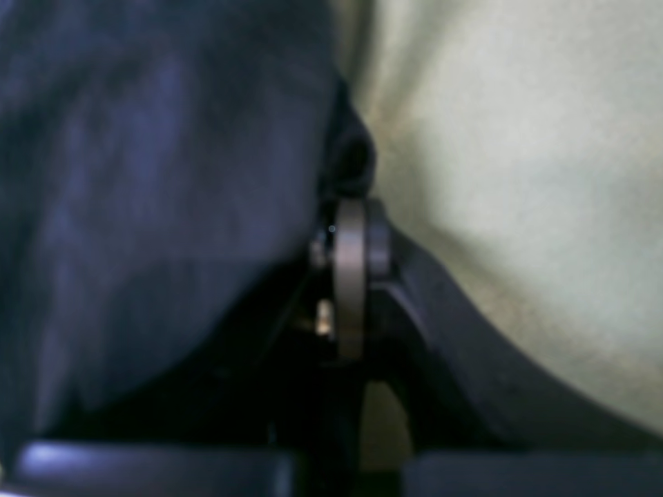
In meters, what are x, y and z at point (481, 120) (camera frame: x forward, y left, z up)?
(0.103, -0.042, 0.036)

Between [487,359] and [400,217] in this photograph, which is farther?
[400,217]

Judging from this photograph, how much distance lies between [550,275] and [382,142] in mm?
60

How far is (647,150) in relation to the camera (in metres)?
0.09

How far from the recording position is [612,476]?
0.03m

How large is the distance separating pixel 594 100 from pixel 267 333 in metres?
0.10

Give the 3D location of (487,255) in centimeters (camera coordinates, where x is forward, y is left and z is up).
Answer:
(9.9, -4.2, -0.2)

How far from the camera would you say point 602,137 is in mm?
90

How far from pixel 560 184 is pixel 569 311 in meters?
0.03

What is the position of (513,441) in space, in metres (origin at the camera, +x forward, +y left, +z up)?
(0.045, -0.022, -0.024)

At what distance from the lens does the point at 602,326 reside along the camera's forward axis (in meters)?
0.09

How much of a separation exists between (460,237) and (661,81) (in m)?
0.06

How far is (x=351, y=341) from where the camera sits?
3.73 inches

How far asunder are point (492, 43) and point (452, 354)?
0.297 ft

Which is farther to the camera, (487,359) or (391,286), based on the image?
(391,286)

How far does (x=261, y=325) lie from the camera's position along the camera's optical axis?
7.3cm

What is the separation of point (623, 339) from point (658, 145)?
0.155 feet

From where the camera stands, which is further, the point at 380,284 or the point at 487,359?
the point at 380,284

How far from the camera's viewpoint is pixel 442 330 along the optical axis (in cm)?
6.6

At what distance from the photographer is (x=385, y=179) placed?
0.371ft

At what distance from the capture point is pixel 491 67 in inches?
4.06
